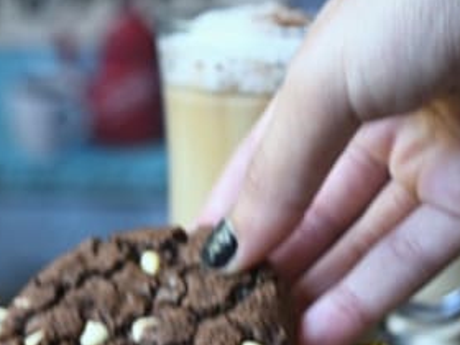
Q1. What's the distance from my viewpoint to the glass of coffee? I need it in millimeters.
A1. 723

